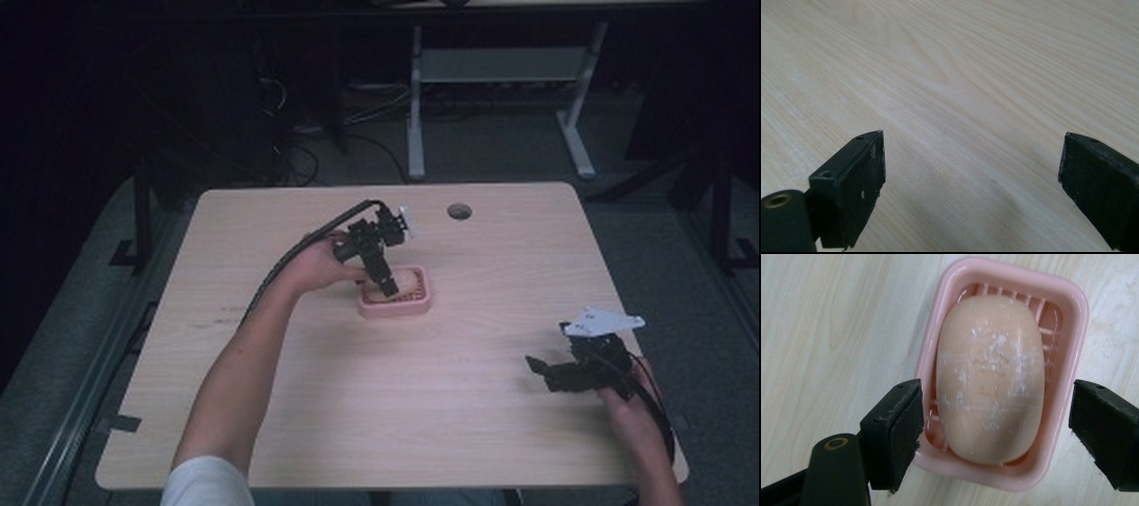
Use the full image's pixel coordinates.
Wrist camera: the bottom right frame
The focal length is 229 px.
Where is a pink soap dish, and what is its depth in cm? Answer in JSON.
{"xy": [1072, 317], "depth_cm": 12.4}
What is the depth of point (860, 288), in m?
0.15
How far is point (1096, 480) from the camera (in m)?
0.16
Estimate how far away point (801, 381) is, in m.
0.16
